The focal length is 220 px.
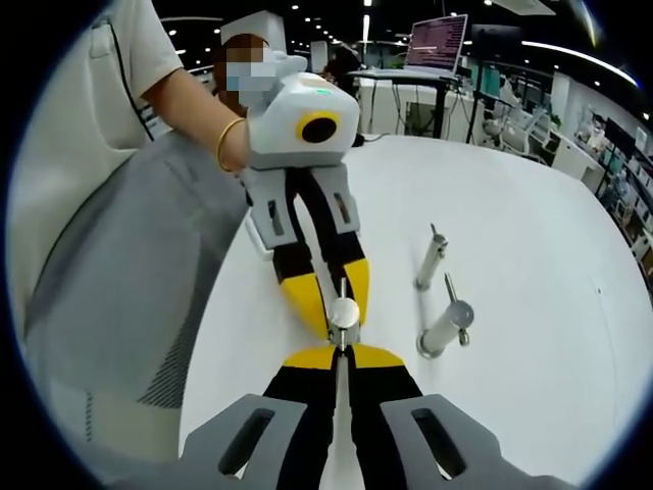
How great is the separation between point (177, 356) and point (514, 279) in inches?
16.00

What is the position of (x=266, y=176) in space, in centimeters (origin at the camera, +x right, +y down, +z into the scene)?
(-5.0, -5.3, 14.4)

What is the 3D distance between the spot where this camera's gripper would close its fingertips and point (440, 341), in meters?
0.071

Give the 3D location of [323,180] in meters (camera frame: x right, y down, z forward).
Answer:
(-0.010, -0.055, 0.166)

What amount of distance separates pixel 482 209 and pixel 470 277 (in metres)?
0.143

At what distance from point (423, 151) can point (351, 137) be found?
360 millimetres

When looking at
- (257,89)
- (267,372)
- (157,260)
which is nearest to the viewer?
(257,89)

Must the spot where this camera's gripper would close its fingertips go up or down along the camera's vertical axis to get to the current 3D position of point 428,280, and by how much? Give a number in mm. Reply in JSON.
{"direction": "up", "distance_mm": 33}

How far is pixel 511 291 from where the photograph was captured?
18.4 cm

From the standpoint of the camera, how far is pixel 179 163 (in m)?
0.212

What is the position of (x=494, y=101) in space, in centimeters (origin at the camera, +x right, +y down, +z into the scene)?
(123.8, -116.4, 104.3)

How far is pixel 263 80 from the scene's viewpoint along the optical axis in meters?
0.101

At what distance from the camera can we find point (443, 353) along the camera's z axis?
0.155 metres

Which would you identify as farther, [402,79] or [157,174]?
[402,79]

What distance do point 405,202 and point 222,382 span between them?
0.308 m

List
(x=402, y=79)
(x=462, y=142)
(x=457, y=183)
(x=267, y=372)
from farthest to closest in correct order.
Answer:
(x=462, y=142) → (x=402, y=79) → (x=457, y=183) → (x=267, y=372)

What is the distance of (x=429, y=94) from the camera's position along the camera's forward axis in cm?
140.0

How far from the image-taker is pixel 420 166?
0.367m

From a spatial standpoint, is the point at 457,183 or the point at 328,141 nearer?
the point at 328,141

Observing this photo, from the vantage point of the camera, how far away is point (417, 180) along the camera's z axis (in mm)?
334

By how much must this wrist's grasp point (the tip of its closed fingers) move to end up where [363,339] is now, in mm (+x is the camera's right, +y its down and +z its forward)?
(19, 14, 45)

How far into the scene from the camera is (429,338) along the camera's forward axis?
0.482ft

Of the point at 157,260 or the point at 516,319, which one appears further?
the point at 157,260

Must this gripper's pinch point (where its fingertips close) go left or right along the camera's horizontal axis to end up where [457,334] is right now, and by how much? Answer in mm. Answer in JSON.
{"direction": "right", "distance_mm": 73}

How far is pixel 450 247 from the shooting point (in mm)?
233

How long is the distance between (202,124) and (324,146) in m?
0.164

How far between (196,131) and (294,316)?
23.5 cm
